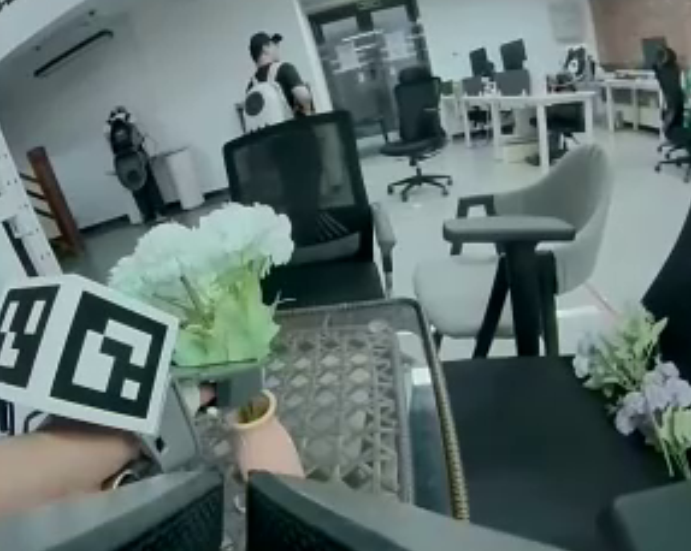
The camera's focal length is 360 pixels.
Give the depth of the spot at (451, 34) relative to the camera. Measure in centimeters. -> The camera is 479.0 cm from the spot at (451, 34).
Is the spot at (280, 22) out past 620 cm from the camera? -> No.
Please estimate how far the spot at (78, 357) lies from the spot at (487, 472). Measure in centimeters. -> ~57.2 cm
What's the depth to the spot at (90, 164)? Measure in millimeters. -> It's roughly 3656 mm from the lens.
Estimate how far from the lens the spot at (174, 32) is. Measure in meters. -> 3.414 m from the camera.
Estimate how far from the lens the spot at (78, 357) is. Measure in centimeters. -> Approximately 12.6 cm.
